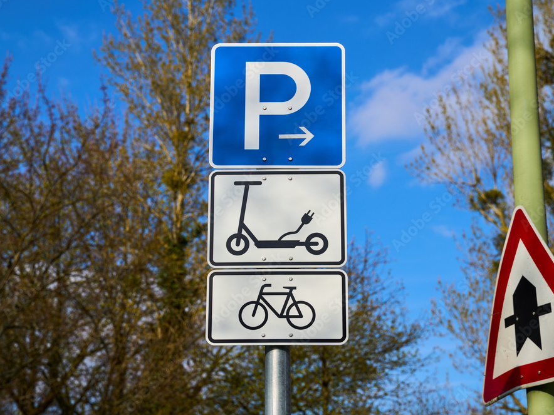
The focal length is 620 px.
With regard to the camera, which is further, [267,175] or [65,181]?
[65,181]

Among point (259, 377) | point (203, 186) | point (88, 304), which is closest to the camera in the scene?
point (88, 304)

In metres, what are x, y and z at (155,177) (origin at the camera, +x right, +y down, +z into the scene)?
(-3.29, -0.82, 16.79)

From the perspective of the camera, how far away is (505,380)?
2.40 meters

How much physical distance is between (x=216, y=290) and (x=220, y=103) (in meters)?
0.73

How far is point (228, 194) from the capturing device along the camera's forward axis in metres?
2.21

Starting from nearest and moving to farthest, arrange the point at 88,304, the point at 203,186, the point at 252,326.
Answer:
1. the point at 252,326
2. the point at 88,304
3. the point at 203,186

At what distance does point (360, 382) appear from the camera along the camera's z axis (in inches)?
618

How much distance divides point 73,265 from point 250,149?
907cm

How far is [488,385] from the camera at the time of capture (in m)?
2.50

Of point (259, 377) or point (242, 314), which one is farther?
point (259, 377)

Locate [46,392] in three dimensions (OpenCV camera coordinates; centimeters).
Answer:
(-371, 298, 998)

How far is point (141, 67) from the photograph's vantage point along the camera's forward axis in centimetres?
1887

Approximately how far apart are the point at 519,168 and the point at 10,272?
26.9 feet

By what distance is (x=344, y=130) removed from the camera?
2.31 meters

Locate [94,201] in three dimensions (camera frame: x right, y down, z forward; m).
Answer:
(-3.20, -0.11, 10.88)

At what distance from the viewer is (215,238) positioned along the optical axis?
2.17 m

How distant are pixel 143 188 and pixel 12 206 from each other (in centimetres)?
397

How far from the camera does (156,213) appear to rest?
13912 mm

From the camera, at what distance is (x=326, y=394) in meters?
15.0

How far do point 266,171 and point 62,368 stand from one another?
31.9 ft

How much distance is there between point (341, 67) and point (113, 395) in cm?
958

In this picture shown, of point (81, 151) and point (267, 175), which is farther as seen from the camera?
point (81, 151)
